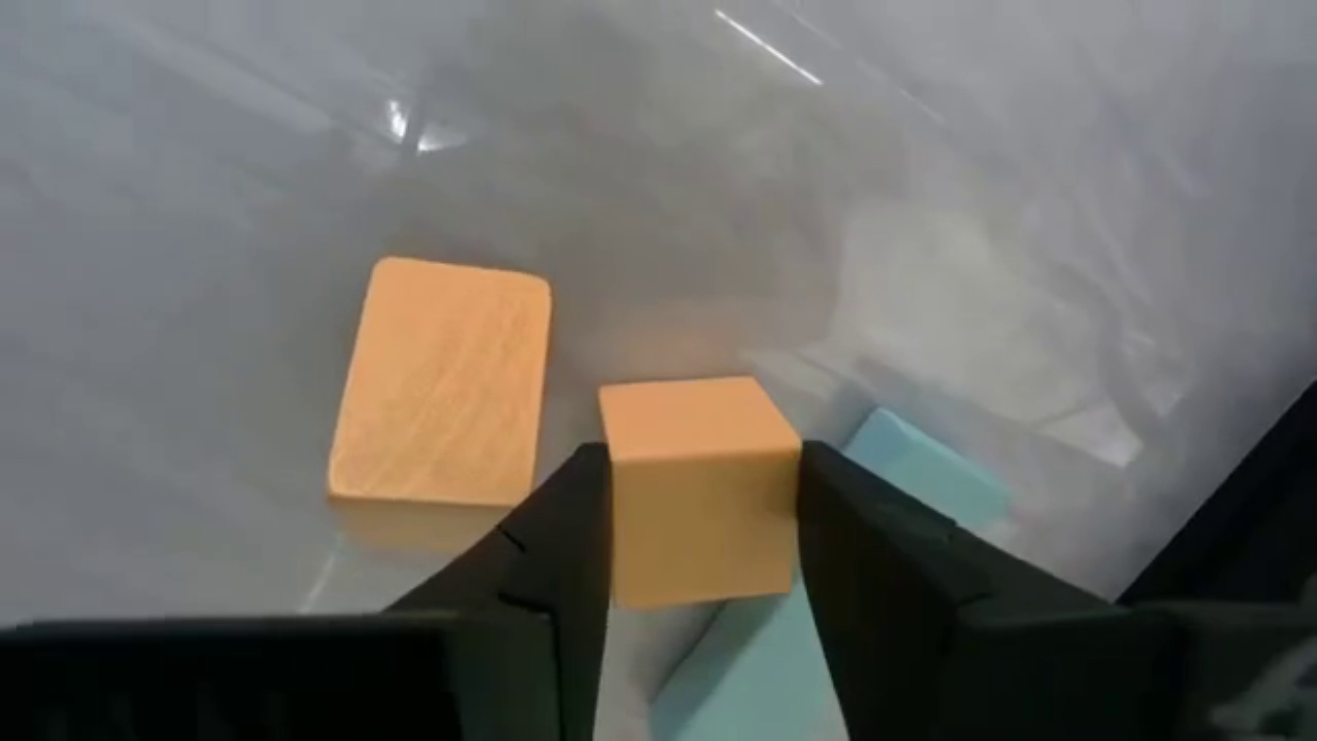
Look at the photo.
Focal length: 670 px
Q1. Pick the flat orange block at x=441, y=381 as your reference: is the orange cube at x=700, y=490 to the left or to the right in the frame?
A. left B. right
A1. B.

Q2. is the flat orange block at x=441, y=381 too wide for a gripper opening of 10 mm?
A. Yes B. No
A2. A.

